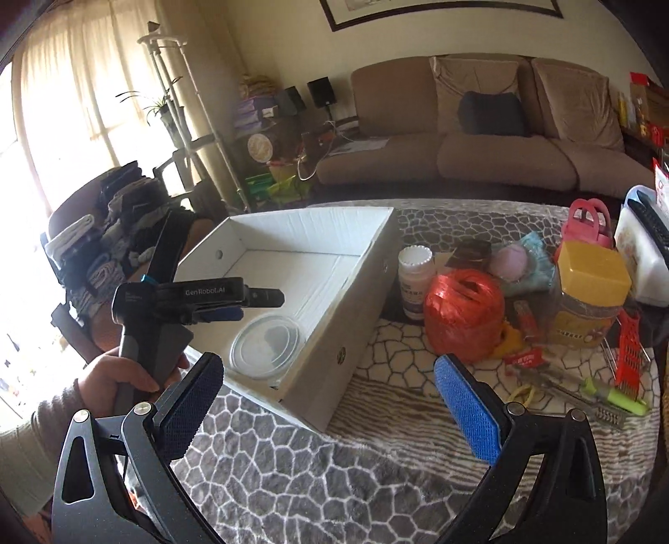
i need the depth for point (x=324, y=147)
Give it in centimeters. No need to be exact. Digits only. 125
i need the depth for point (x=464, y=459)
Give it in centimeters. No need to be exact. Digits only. 18
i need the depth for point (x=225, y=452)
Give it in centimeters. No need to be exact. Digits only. 25
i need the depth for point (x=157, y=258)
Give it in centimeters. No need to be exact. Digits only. 19
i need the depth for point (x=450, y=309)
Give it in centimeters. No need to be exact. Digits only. 23
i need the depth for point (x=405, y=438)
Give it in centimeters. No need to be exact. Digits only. 22
